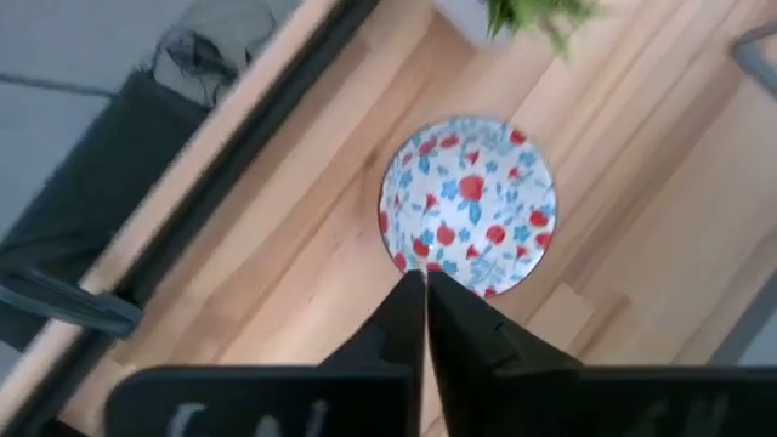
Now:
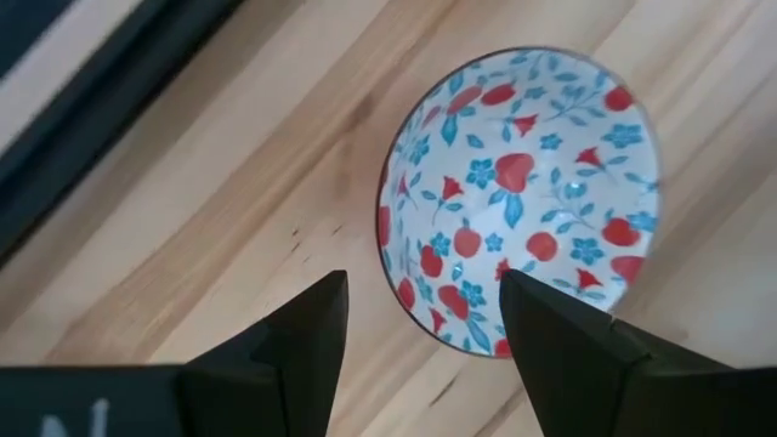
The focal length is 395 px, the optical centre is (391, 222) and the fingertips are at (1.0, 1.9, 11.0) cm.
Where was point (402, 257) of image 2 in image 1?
[399, 244]
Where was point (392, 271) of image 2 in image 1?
[391, 249]
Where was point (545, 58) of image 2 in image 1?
[467, 122]
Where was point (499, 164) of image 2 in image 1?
[461, 183]
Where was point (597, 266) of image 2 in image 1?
[527, 242]
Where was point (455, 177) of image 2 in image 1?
[433, 194]
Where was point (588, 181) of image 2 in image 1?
[517, 189]
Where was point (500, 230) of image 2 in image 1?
[468, 226]
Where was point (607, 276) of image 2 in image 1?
[533, 247]
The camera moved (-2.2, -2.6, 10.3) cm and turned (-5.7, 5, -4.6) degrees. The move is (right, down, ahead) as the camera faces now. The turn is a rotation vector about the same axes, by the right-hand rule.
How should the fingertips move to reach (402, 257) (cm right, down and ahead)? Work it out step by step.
Match in image 1: (399, 244)
Lens distortion: small
With the camera's turn undone = (399, 244) rotated by (5.7, -5, 4.6) degrees = (364, 204)
Shift in y = 204 - 257 = -53 px
Pixels from centre = 204 - 222 = -18 px
Depth = (focal length * move down - pixels from centre * move ahead) / shift = (395 * (-2.6) - (-18) * 10.3) / (-53) = (-1027 - (-185.4)) / (-53) = -841.6 / (-53) = 15.9 cm
Right of the camera = (x - centre x) * depth / focal length = (402 - 391) * 15.9 / 395 = 0.4 cm
Down from the camera = (y - centre y) * depth / focal length = (257 - 222) * 15.9 / 395 = 1.4 cm
From the fingertips = (right, down, depth) - fingertips = (0.4, 1.4, 15.9) - (1.0, 1.9, 11.0) = (-0.6, -0.5, 4.9) cm
Between the fingers? no
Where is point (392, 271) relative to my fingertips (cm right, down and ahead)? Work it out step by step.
Match in image 1: (391, 249)
Lens distortion: small
With the camera's turn undone = (391, 249) rotated by (5.7, -5, 4.6) degrees = (356, 208)
Shift in y = 208 - 271 = -63 px
Pixels from centre = 208 - 222 = -14 px
Depth = (focal length * move down - pixels from centre * move ahead) / shift = (395 * (-2.6) - (-14) * 10.3) / (-63) = (-1027 - (-144.2)) / (-63) = -882.8 / (-63) = 14.0 cm
Right of the camera = (x - centre x) * depth / focal length = (392 - 391) * 14.0 / 395 = 0.0 cm
Down from the camera = (y - centre y) * depth / focal length = (271 - 222) * 14.0 / 395 = 1.7 cm
From the fingertips = (right, down, depth) - fingertips = (0.0, 1.7, 14.0) - (1.0, 1.9, 11.0) = (-1.0, -0.2, 3.0) cm
Between the fingers? no
